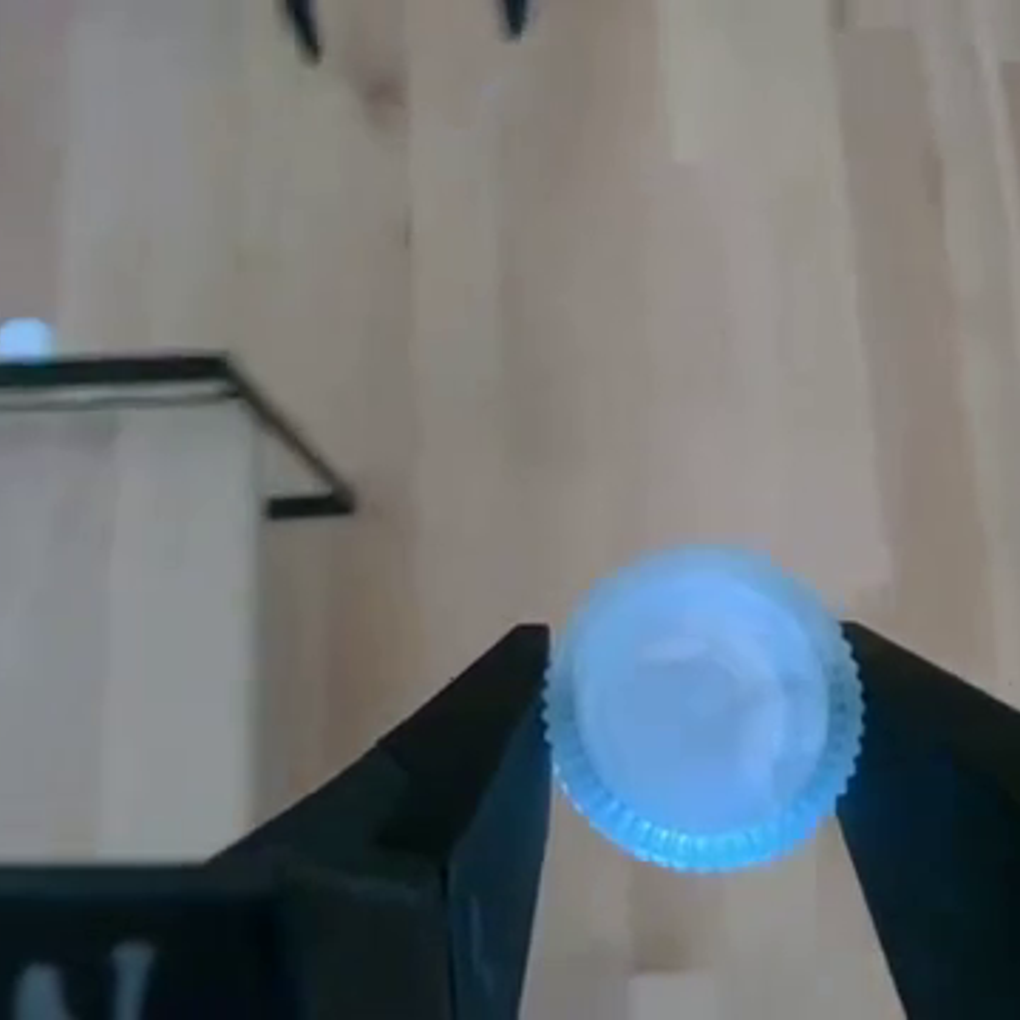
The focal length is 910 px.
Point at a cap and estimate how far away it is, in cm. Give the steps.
Position in the image: (701, 706)
Edges: (704, 548), (704, 871)
Apparent span = 871 - 548 = 323 px
Physical span ≈ 3.1 cm
Distance from the camera = focal length × physical span / apparent span = 910 × 3.1 / 323 = 8.7 cm
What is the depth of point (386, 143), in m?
0.497
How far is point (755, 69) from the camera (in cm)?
50.8
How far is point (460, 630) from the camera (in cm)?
44.9
